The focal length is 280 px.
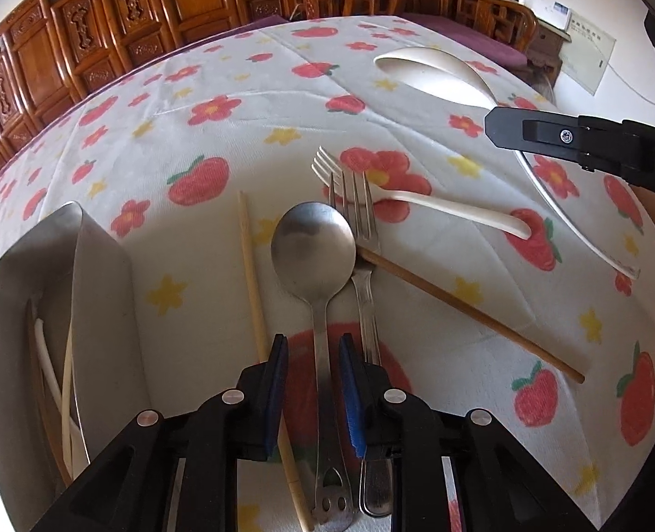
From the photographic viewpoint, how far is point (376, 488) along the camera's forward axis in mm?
96

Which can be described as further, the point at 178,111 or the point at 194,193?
the point at 178,111

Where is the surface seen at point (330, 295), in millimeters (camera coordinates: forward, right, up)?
(139, 2, -14)

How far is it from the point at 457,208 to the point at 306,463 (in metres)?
0.165

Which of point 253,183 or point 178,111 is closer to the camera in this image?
point 253,183

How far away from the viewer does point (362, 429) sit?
0.231ft

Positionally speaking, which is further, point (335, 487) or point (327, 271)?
point (327, 271)

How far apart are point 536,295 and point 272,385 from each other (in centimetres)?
15.7

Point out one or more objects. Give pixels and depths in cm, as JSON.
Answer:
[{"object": "steel spoon", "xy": [314, 253], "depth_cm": 14.4}]

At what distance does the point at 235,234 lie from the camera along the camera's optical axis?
0.161 m

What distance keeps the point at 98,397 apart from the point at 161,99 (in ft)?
1.129

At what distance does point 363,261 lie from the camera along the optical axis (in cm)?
14.9

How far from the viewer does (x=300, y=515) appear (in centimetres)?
9.1

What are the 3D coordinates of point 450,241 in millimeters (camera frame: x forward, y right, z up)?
(157, 73, 15)

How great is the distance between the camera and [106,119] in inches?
10.53

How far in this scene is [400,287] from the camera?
0.143 m

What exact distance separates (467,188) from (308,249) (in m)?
0.122

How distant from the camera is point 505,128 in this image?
95 mm
